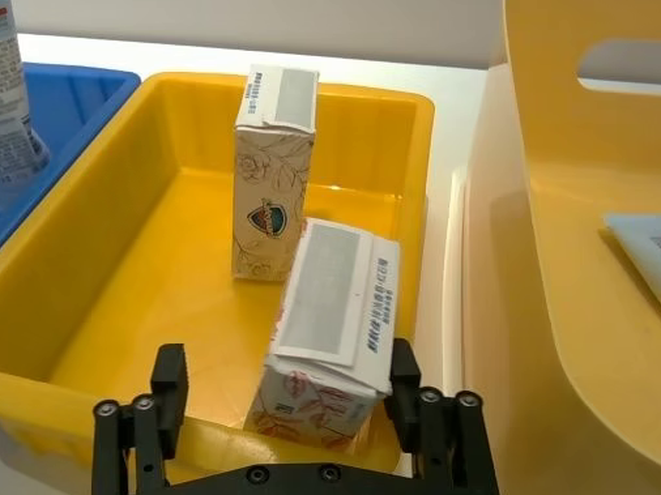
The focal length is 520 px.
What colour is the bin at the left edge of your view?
Blue
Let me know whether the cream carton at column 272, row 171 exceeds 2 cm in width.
Yes
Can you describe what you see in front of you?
A yellow plastic bin holding two patterned cartons sits on a white surface, with my black gripper jaws at the bottom of the view around the nearer carton. A blue bin with a plastic package in it is on the left. On the right is a yellow-orange container with a slot-shaped opening, and a plain wall is behind.
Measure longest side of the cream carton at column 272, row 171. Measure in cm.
Roughly 10.4 cm
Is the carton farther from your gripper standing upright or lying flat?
Standing upright
